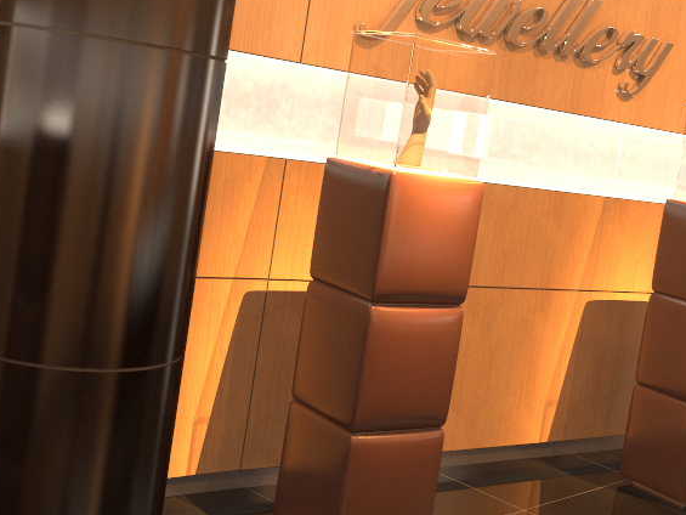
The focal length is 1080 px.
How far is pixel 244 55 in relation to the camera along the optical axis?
4.34 meters

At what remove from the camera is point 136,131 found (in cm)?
277

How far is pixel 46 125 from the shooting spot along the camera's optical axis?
2.74 meters

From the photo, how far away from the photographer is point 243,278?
455cm

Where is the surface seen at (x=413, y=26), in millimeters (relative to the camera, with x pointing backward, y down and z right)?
(-4762, -1034, 313)

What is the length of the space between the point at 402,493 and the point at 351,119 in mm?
1442

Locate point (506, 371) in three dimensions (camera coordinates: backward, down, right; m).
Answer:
(-5.49, 0.58, 0.84)

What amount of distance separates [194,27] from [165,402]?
1021 mm

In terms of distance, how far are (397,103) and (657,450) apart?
2.54 m

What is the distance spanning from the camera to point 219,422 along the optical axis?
4.61m

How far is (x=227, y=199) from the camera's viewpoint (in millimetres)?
4419

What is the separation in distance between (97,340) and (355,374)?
1.35m

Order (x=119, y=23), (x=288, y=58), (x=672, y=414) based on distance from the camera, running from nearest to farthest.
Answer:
(x=119, y=23) → (x=288, y=58) → (x=672, y=414)

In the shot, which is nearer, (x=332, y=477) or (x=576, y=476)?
(x=332, y=477)

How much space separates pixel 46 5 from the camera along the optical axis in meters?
2.72

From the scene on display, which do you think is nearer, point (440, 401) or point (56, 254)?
point (56, 254)

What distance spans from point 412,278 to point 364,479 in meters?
0.76

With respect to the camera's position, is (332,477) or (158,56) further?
(332,477)

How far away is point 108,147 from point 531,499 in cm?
315

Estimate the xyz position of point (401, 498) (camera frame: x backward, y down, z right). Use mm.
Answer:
(-4156, 916, 225)

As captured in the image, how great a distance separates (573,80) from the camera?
5.37 metres

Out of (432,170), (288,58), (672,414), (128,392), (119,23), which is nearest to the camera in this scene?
(119,23)

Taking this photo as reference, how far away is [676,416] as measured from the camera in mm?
5287
